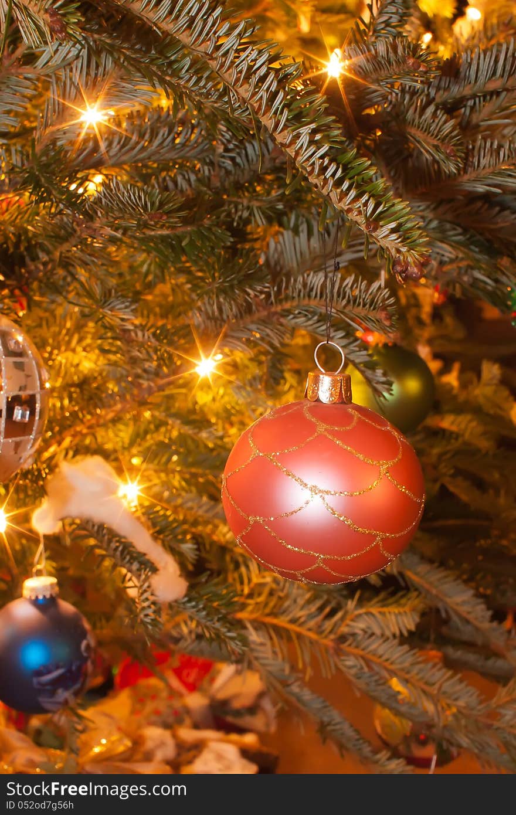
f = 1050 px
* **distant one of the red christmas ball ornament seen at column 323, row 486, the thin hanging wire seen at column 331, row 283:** thin hanging wire
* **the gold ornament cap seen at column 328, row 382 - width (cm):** 1.5
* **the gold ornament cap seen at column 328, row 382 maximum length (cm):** 2.1
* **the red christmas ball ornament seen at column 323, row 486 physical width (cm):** 6.4
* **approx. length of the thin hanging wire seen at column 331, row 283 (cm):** 4.7
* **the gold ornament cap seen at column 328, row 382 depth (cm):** 35.7
